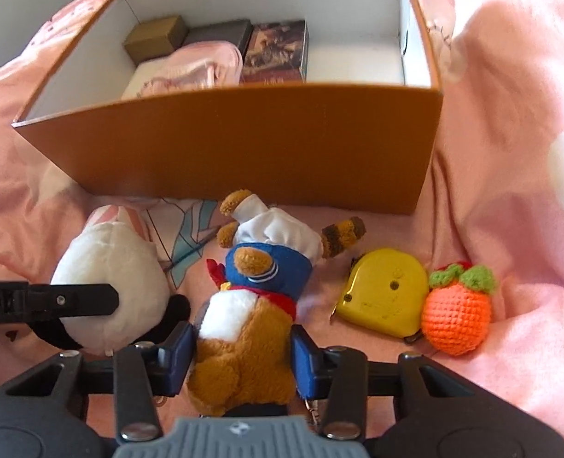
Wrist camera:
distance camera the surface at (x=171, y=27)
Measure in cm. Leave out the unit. 31
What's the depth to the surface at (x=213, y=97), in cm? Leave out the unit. 16
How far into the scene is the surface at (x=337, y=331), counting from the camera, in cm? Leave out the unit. 20
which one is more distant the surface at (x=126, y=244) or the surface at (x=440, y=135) surface at (x=440, y=135)
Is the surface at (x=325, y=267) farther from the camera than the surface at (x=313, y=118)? Yep.
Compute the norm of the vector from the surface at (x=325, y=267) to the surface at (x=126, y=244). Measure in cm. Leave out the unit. 13
